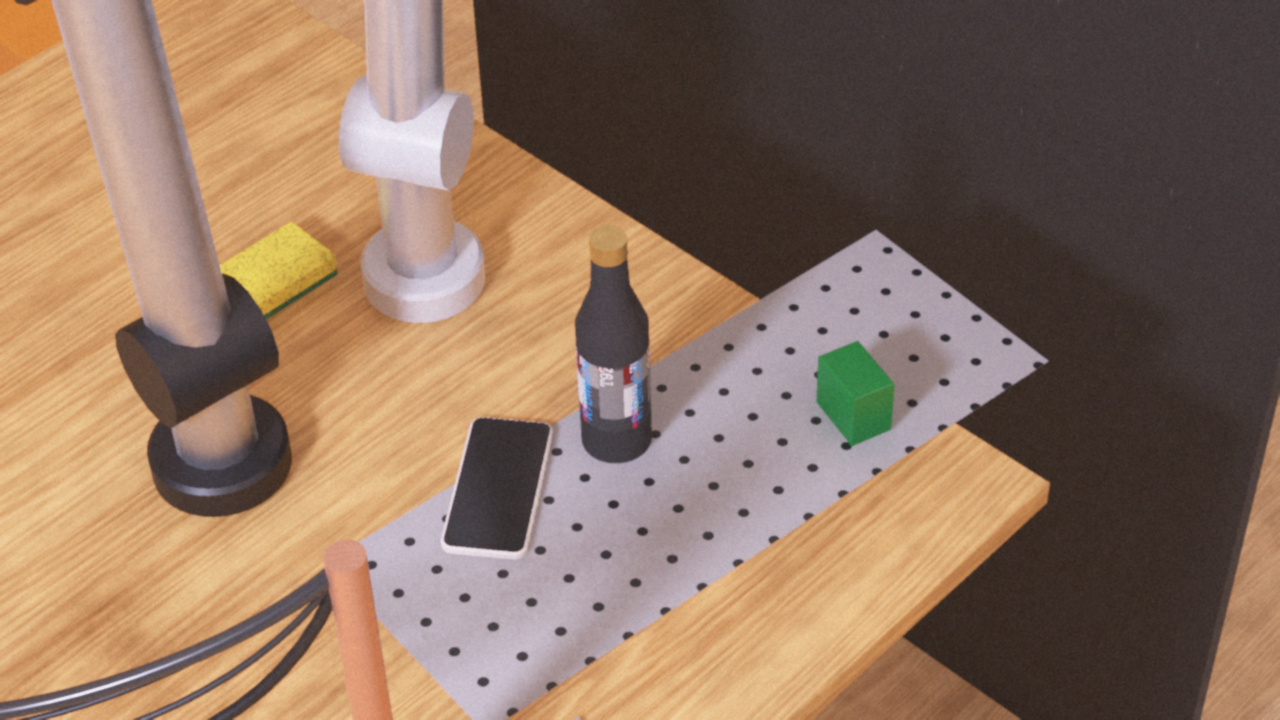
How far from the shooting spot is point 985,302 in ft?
8.367

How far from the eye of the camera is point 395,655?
1.914 metres

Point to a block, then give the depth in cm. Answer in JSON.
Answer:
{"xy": [855, 393], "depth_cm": 201.7}

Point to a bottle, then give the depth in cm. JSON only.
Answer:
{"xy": [613, 356], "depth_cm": 195.5}

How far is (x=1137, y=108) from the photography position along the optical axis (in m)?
2.234

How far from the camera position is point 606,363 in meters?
1.961

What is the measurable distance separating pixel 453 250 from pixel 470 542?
12.07 inches

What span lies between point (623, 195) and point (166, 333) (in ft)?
3.634

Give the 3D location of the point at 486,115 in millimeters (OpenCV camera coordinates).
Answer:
(-192, -306, 3060)

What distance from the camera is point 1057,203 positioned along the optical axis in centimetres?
238.4

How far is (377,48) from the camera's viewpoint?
6.571 ft

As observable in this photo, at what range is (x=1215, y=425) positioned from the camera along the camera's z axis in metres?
2.398

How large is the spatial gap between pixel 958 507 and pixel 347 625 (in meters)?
0.620

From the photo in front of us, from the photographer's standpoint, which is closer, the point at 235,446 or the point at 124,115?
the point at 124,115

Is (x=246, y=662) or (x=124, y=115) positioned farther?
(x=124, y=115)

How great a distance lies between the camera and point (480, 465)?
80.26 inches

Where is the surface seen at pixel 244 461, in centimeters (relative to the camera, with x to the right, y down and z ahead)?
(-32.6, 8.4, 201.2)

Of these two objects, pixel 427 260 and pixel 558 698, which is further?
pixel 427 260

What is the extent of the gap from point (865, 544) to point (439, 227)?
1.533 ft
